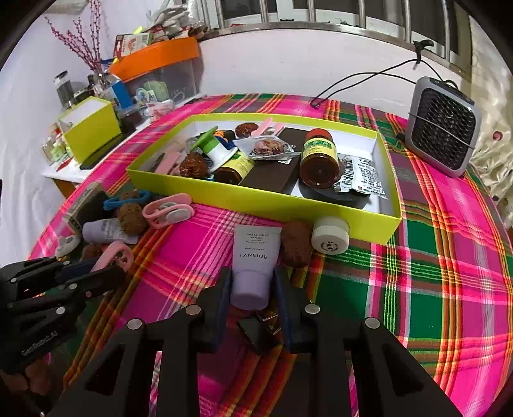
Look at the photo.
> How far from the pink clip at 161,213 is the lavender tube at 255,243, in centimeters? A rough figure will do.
About 9 cm.
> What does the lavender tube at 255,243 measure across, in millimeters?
About 25 mm.
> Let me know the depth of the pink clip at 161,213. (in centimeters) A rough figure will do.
About 16 cm.
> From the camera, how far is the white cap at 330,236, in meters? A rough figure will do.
About 0.13 m.
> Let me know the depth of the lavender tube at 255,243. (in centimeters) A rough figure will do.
About 13 cm.
